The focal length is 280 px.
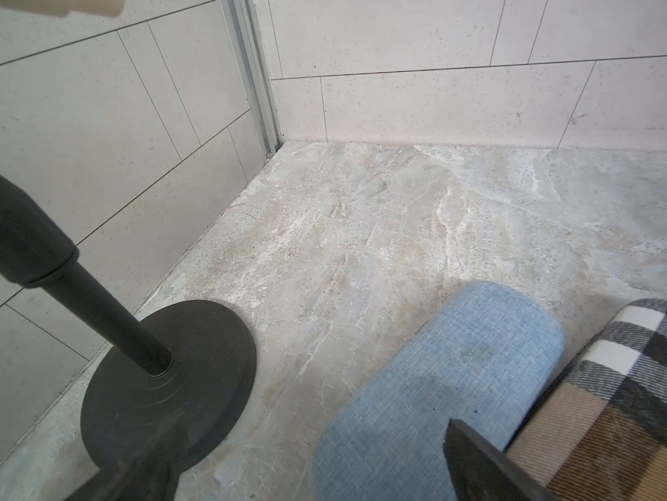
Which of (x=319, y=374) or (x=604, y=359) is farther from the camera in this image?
(x=319, y=374)

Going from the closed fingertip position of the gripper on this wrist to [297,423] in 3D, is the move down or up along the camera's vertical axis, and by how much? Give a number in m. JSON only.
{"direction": "down", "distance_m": 0.044}

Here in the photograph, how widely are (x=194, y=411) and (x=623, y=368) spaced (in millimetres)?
224

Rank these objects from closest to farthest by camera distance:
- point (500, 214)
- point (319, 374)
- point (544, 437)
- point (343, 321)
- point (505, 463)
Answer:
1. point (505, 463)
2. point (544, 437)
3. point (319, 374)
4. point (343, 321)
5. point (500, 214)

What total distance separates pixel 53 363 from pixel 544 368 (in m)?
0.37

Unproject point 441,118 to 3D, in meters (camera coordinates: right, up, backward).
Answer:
(0.147, 0.169, -0.401)

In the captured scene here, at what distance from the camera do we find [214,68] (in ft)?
1.18

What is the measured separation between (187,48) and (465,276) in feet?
1.23

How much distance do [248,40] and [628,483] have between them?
51.4cm

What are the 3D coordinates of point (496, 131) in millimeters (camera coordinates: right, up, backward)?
(213, 144, -385)

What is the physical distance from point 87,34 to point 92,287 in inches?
9.12

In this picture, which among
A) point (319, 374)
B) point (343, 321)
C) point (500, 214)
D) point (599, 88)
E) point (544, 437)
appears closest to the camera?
point (544, 437)

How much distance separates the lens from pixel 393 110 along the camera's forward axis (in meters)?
0.42

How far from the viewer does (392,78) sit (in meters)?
0.40

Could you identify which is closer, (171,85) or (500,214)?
(500,214)

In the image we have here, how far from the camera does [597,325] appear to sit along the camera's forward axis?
0.618 ft

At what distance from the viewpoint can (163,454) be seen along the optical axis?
7.4 centimetres

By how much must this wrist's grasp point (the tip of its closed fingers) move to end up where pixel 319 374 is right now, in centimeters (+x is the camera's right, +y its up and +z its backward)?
(-0.5, -2.4, -9.2)

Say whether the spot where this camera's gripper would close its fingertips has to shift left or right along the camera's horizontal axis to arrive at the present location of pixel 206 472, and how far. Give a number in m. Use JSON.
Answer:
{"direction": "left", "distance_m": 0.069}

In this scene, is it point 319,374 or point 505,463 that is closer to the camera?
point 505,463

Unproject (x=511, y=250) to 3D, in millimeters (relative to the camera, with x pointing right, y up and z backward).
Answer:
(147, -1, -240)

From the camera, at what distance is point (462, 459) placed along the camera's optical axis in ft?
0.26

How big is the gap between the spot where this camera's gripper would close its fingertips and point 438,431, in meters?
0.07

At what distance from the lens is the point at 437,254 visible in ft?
0.81

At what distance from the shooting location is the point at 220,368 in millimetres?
179

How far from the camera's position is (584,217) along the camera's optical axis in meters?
0.26

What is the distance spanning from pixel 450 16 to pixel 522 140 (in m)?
0.17
